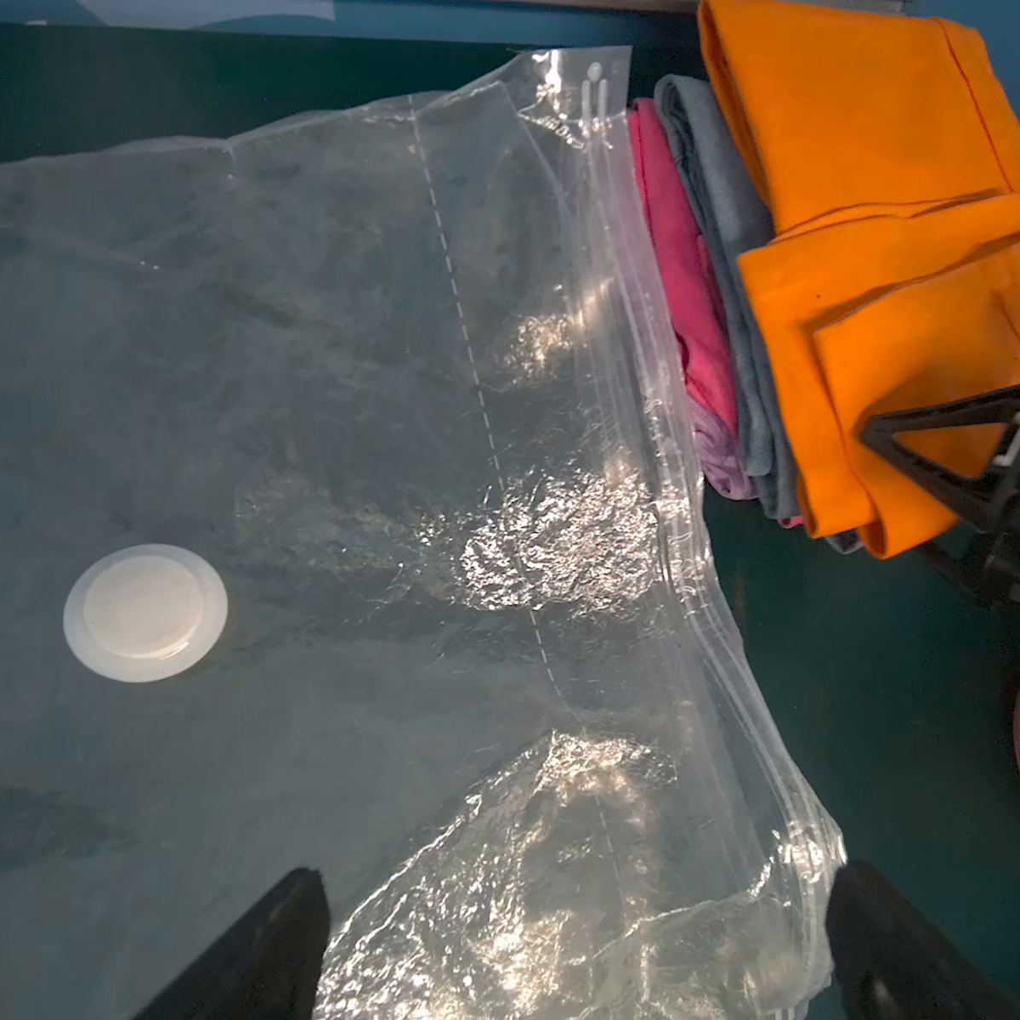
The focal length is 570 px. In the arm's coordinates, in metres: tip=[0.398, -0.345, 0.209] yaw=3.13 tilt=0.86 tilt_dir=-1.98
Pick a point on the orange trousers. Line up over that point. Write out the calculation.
Orange trousers: pixel (911, 285)
Going straight down, the gripper lands at: (410, 766)
Error right in the picture ≈ 0.224 m
Error up in the picture ≈ 0.227 m
Picture right, in the arm's axes = (cos(yaw), sin(yaw)) = (cos(3.13), sin(3.13)) = (-1.000, 0.012)
Picture up, in the arm's axes = (-sin(yaw), cos(yaw)) = (-0.012, -1.000)
Move = error right × picture right + error up × picture up = 0.224 × (-1.000, 0.012) + 0.227 × (-0.012, -1.000) = (-0.227, -0.224) m
New position = tip + move = (0.398, -0.345) + (-0.227, -0.224) = (0.171, -0.569) m
Length of the move = √((-0.227)² + (-0.224)²) = 0.319 m
Lined up before moving (within 0.02 m)? 0.319 ≥ 0.02, so no
